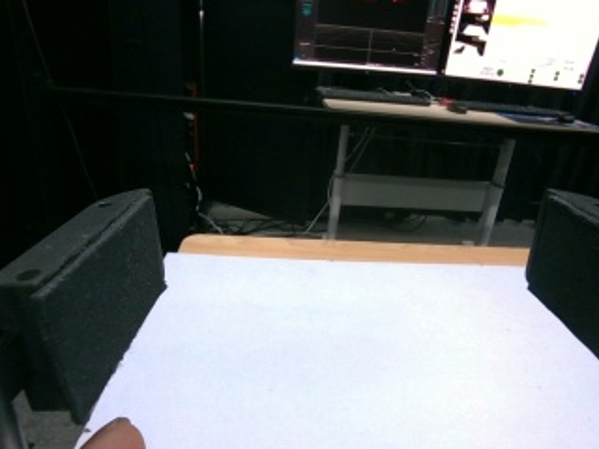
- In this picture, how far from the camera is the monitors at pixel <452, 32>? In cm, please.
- It's 168.2 cm away.
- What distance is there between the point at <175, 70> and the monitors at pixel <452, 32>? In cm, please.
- My estimate is 113.8 cm.
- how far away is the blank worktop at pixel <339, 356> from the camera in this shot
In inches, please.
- It's 13.9 in away.
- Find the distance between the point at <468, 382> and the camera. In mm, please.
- Around 334 mm.
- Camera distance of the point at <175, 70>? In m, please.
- 1.462 m or so.
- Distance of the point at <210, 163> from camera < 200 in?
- Yes
